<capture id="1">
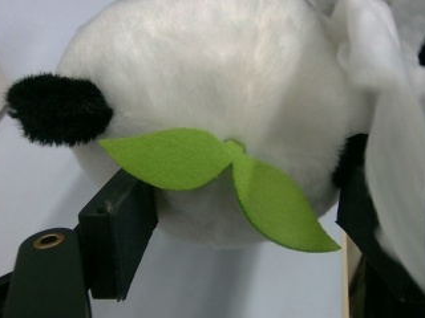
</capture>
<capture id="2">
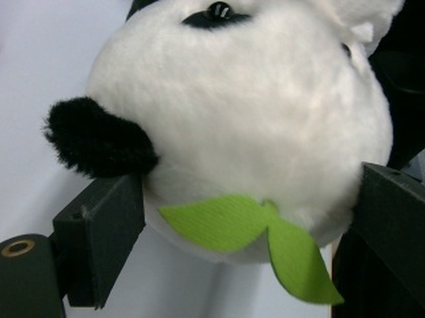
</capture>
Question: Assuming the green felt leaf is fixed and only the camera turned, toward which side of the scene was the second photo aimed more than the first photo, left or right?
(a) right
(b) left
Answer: b

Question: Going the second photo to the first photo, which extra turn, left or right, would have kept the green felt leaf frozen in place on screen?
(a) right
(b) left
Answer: b

